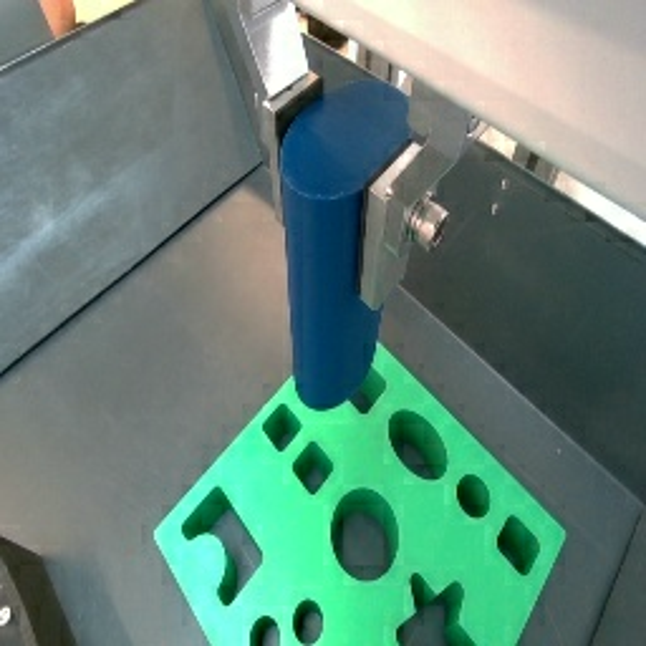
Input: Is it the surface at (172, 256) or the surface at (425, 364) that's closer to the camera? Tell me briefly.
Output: I'd say the surface at (425, 364).
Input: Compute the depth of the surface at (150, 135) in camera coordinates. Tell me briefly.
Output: Approximately 478mm.
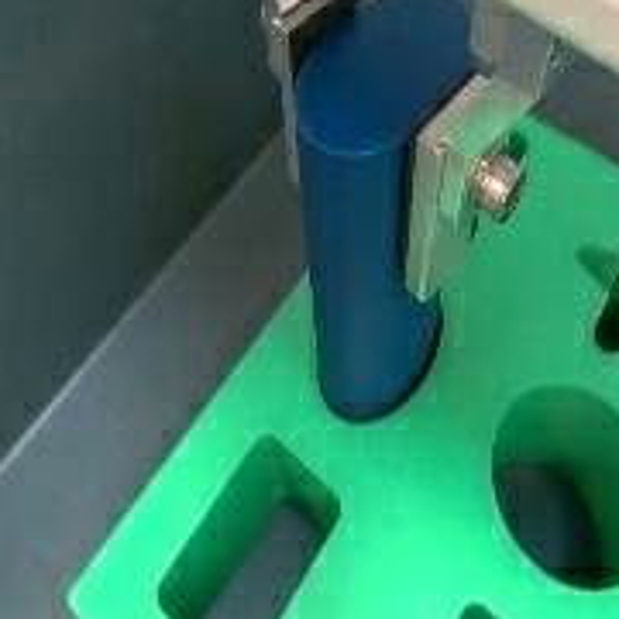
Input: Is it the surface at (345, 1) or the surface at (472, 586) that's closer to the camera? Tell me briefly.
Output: I'd say the surface at (345, 1).
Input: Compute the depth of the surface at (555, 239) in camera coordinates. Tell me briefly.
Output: Approximately 209mm.
